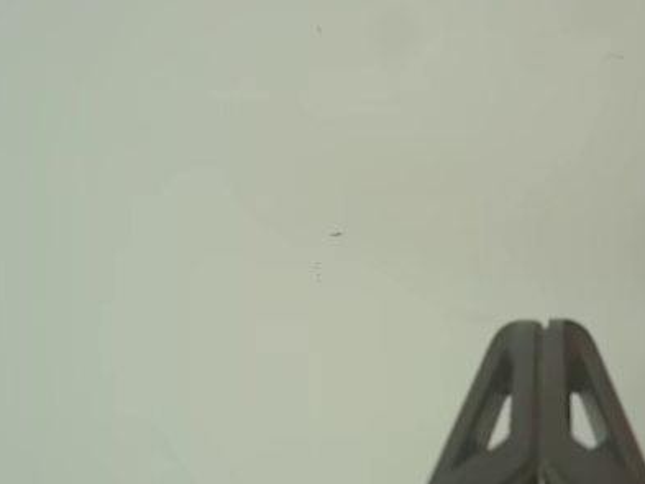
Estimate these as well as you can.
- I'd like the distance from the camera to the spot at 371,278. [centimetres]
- 61.9 centimetres.
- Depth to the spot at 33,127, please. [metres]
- 0.607 metres.
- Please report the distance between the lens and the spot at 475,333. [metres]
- 0.624 metres.
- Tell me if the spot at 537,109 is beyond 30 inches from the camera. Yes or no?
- No.
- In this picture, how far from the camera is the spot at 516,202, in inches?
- 22.4 inches.
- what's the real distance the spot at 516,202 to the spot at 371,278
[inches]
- 4.9 inches.
